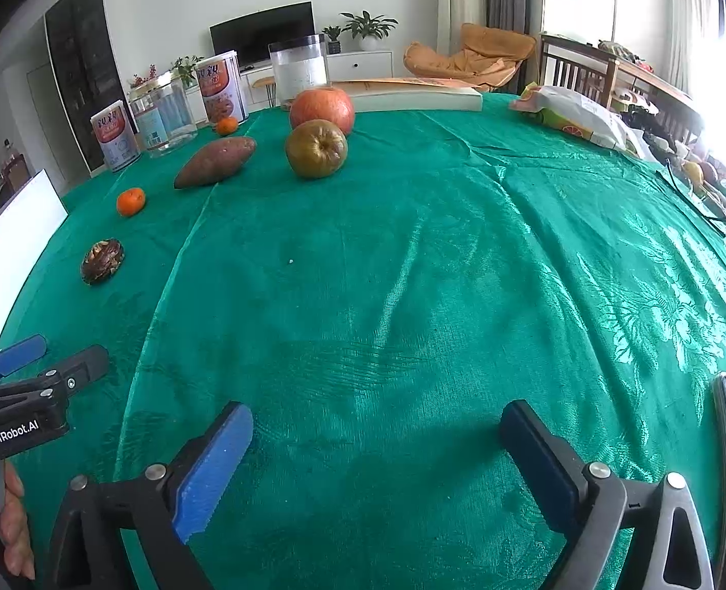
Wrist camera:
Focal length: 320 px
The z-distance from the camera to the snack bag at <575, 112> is twenty-eight centimetres.
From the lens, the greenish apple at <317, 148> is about twenty-one centimetres away.
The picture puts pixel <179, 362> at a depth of fourteen centimetres.
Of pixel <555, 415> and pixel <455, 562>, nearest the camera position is pixel <455, 562>.
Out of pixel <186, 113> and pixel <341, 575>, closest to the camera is pixel <341, 575>.
